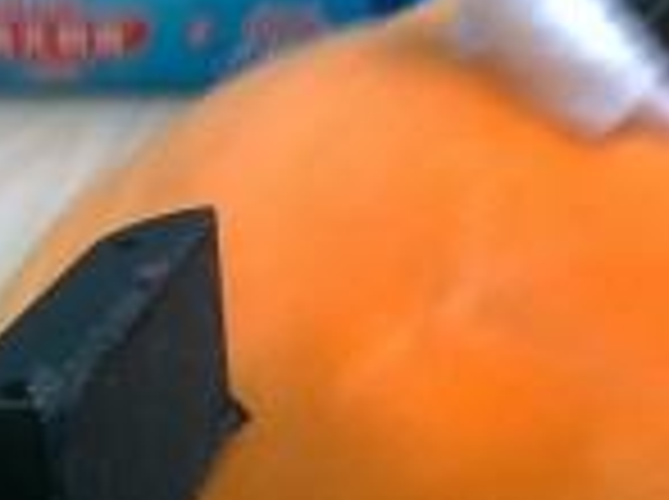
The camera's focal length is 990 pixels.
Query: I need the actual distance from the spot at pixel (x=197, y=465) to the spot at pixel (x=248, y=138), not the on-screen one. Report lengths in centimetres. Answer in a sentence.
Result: distance from the spot at pixel (x=197, y=465) to the spot at pixel (x=248, y=138) is roughly 4.3 centimetres
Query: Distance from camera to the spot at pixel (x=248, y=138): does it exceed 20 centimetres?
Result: no
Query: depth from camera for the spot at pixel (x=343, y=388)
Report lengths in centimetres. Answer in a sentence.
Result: The camera sees the spot at pixel (x=343, y=388) at a depth of 9.6 centimetres.
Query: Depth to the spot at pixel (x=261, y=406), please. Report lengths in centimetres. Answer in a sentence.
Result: The z-distance from the camera to the spot at pixel (x=261, y=406) is 9.3 centimetres.
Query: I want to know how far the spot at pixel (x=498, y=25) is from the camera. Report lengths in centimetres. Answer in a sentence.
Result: The camera sees the spot at pixel (x=498, y=25) at a depth of 12.6 centimetres.
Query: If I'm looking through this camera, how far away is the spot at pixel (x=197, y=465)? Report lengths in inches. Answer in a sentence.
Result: The z-distance from the camera to the spot at pixel (x=197, y=465) is 3.5 inches.
